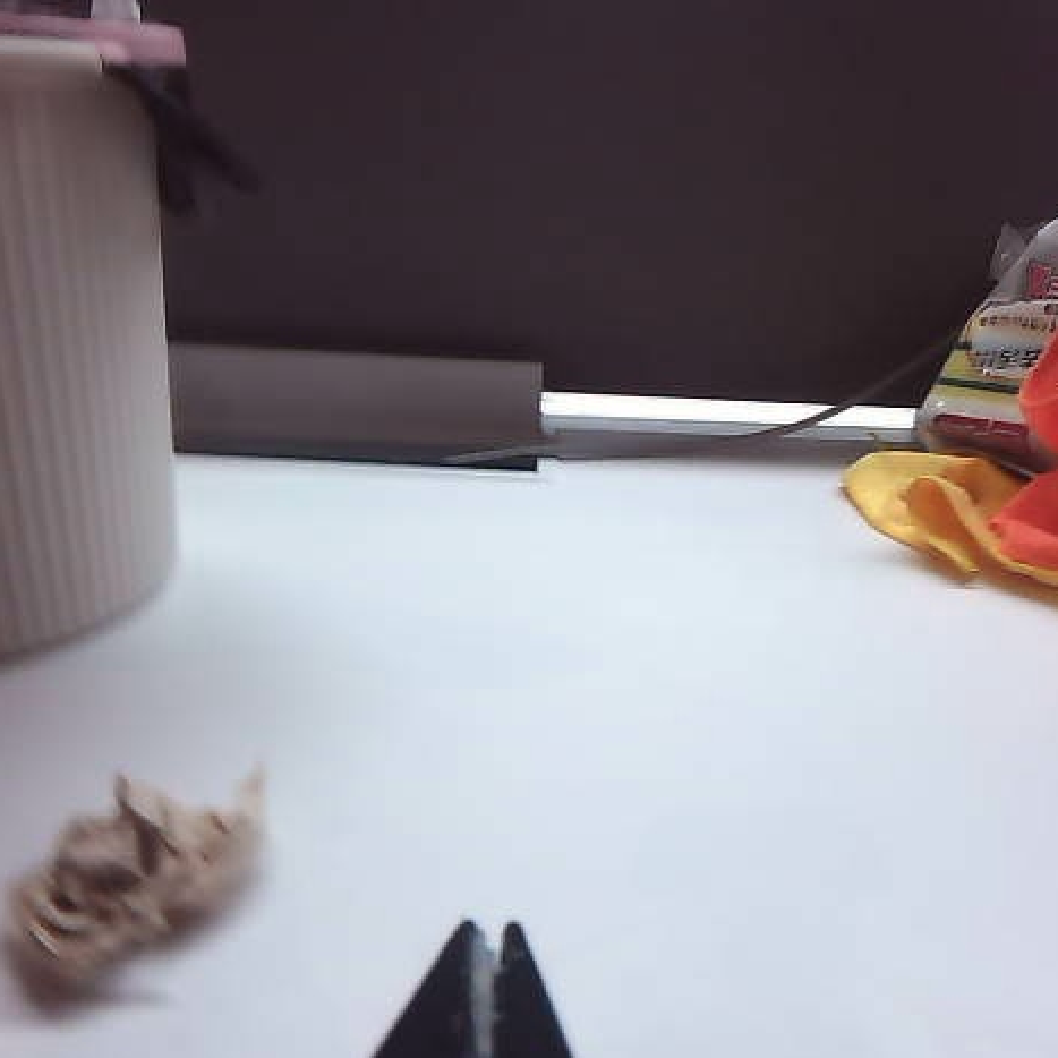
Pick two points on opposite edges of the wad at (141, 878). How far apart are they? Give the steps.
Real span ~ 5.0 cm
Edges: (98, 811), (180, 939)
Span in the image = sqrt((180 - 98)**2 + (939 - 811)**2) = 152 px
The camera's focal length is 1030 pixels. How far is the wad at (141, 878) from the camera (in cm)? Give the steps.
Distance from the camera = focal length * real span / span in the image = 1030 * 5.0 / 152 = 33.9 cm
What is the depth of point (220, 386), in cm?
78.9
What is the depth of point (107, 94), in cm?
40.5
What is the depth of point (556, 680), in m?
0.47
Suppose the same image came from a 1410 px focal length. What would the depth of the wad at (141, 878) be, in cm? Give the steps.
Distance from the camera = focal length * real span / span in the image = 1410 * 5.0 / 152 = 46.4 cm
